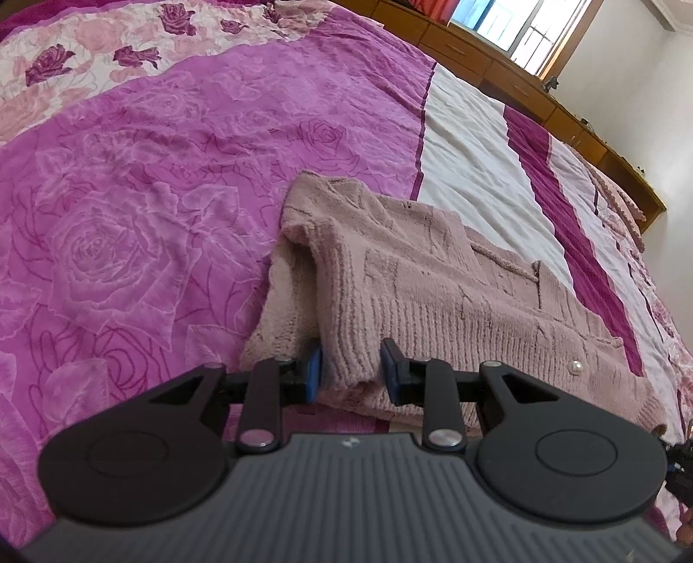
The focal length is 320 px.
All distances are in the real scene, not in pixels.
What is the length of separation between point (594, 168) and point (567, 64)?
2.02m

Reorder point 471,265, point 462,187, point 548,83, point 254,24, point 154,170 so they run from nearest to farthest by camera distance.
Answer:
point 154,170 → point 471,265 → point 462,187 → point 254,24 → point 548,83

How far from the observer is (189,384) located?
0.08 metres

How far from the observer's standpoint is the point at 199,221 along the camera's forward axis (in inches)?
8.19

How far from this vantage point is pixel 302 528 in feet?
0.12

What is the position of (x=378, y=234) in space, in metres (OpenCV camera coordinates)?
(0.023, -0.028, 0.273)

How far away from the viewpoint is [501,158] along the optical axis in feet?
2.18

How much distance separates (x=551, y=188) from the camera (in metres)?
0.72

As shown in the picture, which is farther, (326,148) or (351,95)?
(351,95)

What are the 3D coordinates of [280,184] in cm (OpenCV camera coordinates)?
(-6.4, -7.5, 28.2)

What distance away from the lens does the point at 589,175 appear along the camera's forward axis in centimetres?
91.7

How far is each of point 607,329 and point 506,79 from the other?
233.2 centimetres

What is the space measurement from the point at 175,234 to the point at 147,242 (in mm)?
21

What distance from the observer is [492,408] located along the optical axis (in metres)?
0.07

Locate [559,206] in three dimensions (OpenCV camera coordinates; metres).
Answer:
(0.501, -0.145, 0.649)

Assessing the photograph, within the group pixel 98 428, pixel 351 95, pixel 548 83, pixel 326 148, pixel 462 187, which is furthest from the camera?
pixel 548 83

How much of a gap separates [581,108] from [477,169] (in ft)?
9.33

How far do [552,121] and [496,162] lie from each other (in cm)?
209.5

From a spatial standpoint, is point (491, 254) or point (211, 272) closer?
point (211, 272)

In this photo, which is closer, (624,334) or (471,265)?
(471,265)

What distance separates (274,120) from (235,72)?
183 mm

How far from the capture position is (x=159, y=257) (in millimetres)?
180

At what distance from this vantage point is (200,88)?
1.173ft
